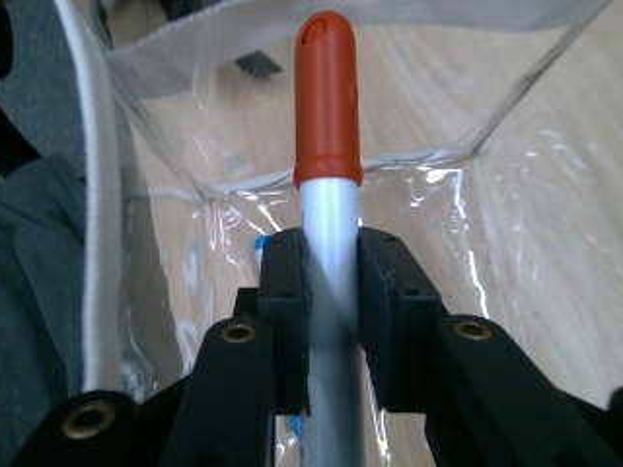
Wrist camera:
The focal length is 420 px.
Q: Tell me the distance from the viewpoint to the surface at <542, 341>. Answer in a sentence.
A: I'd say 281 mm.
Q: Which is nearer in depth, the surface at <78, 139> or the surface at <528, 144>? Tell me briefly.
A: The surface at <528, 144>.
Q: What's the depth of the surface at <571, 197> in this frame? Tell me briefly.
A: Somewhere near 300 mm.
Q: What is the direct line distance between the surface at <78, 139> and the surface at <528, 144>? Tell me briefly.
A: Best guess: 1010 mm.
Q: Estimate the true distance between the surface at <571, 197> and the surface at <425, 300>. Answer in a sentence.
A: I get 277 mm.
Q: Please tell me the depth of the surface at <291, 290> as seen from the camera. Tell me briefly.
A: Maybe 78 mm.
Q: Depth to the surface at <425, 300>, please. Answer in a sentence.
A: The depth is 76 mm.
